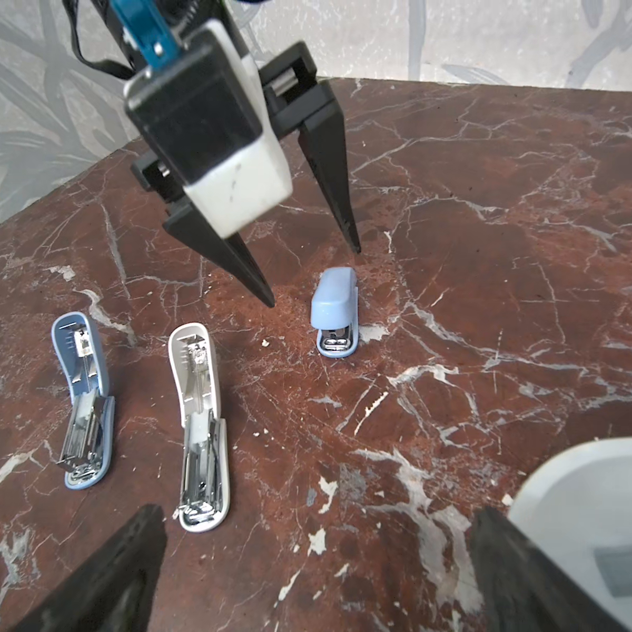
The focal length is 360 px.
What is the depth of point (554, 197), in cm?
29.1
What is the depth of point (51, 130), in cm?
55.5
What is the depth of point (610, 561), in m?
0.147
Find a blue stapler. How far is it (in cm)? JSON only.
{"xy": [85, 459], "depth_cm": 21.7}
